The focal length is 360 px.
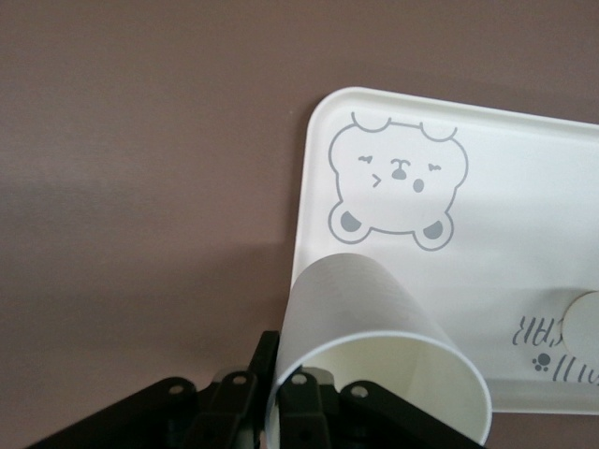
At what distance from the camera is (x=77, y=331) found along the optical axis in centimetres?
23.8

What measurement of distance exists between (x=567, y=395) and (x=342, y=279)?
0.251 metres

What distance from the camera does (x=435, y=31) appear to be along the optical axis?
25.2 cm

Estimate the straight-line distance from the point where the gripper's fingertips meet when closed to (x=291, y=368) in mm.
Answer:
49

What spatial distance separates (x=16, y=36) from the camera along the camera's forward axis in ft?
0.717

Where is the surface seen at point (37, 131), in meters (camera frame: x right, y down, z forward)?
(-0.165, -0.061, 0.224)

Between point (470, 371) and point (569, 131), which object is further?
point (569, 131)

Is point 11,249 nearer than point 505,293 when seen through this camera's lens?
Yes

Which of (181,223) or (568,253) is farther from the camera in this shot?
(568,253)

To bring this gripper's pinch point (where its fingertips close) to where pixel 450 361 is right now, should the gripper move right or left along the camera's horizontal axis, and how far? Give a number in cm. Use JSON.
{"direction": "right", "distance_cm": 7.4}

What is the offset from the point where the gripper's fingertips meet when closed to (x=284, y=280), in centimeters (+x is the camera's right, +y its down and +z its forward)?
(-0.2, -2.6, 8.9)

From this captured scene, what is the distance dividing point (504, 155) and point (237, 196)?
194 millimetres

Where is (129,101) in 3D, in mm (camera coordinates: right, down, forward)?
(-110, -81, 230)

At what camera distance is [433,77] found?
255 mm

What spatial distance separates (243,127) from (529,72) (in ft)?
0.698

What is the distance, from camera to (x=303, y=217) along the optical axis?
0.806ft

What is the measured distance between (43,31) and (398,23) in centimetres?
22.7

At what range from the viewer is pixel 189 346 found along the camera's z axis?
0.814 feet

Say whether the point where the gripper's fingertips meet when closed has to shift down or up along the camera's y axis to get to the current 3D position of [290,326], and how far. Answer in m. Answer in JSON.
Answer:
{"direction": "up", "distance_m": 0.022}

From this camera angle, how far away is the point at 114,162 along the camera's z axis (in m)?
0.232

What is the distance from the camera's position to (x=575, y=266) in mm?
279

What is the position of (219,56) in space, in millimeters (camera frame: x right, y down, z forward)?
(-54, -112, 235)

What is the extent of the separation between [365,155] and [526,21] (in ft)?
0.513

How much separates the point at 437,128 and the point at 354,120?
0.198 feet

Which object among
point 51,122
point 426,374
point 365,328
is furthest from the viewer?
point 51,122

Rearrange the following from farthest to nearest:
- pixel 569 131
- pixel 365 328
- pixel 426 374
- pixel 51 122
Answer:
pixel 569 131 > pixel 51 122 > pixel 426 374 > pixel 365 328

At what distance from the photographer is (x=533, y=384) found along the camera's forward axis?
28.3 cm
